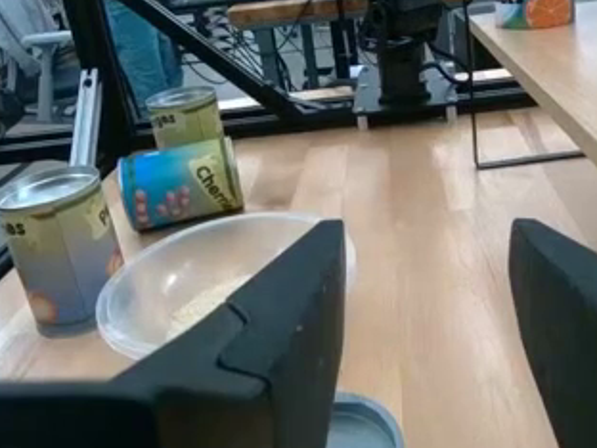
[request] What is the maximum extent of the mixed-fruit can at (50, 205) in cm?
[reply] 11
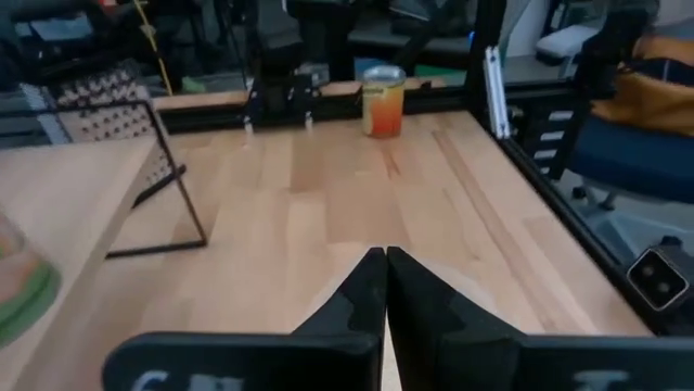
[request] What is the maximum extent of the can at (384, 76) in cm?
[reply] 11
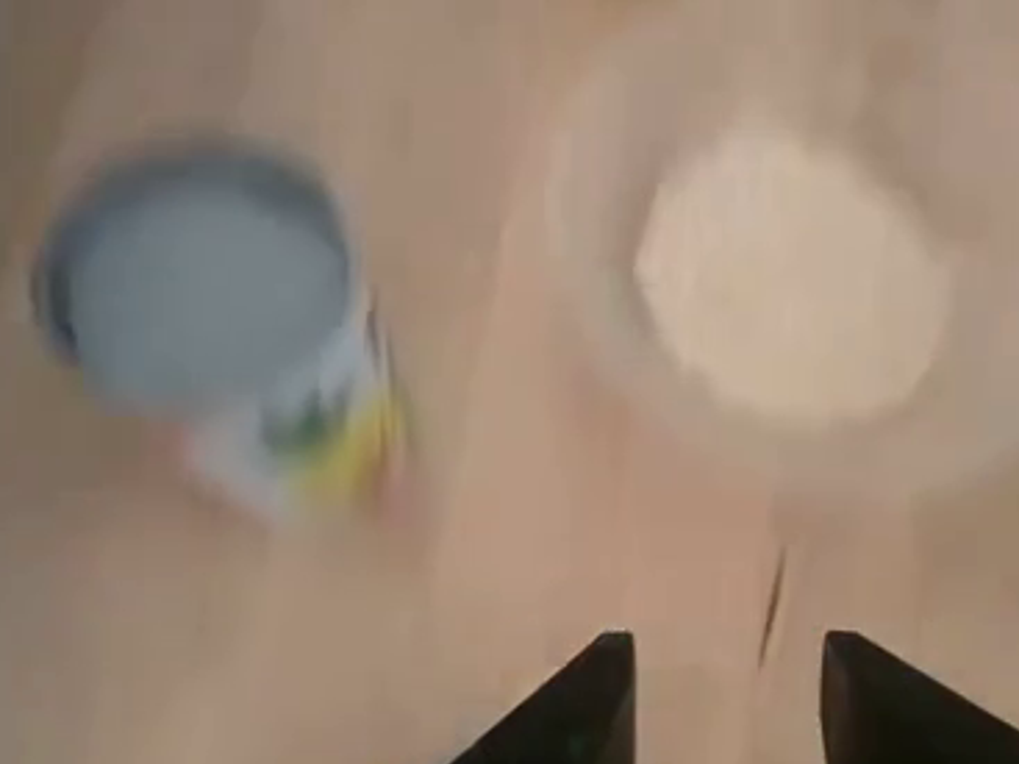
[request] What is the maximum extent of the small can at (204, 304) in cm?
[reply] 9
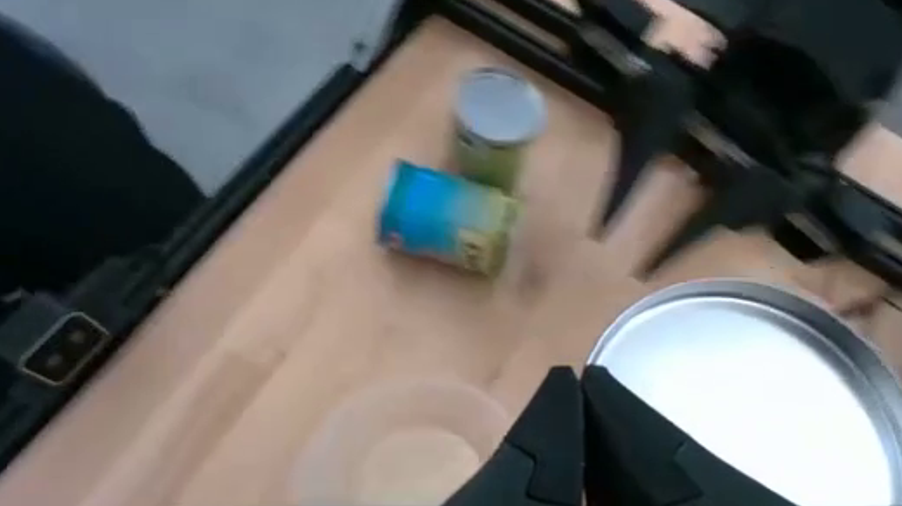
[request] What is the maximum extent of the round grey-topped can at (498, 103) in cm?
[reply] 8
